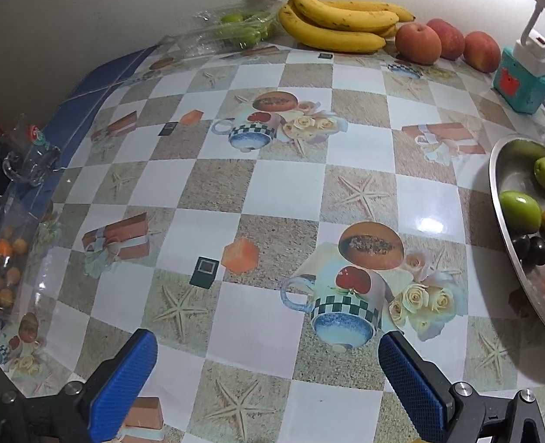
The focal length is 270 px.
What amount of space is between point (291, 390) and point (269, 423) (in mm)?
30

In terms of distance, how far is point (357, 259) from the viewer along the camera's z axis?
0.198m

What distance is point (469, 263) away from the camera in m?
0.180

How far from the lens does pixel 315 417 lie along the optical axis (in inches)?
5.74

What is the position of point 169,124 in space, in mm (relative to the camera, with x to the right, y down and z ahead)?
(-130, -128, 312)

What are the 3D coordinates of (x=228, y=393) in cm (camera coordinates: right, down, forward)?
(-3.1, 12.2, 16.2)

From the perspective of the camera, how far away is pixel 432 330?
0.162 metres

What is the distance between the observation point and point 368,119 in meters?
0.267

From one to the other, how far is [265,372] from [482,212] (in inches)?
9.46

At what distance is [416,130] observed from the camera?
0.825ft

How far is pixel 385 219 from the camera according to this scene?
0.209 meters

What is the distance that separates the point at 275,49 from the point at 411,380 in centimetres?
45.5

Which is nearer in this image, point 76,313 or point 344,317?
point 344,317

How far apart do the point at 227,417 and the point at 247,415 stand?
1.5cm

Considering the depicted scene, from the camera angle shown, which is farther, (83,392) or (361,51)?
(361,51)

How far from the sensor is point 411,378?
7.2cm

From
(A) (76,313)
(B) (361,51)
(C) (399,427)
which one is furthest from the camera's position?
(B) (361,51)
